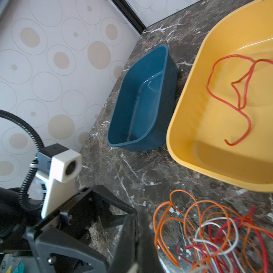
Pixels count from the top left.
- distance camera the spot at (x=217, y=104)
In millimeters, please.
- 264 mm, roughly.
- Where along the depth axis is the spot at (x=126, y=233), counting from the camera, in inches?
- Depth: 3.0 in.
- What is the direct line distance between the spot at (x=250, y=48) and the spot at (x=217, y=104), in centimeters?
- About 10.3 cm apart.
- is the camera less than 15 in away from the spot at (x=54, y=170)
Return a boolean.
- True
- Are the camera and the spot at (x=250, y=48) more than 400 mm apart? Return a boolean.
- False
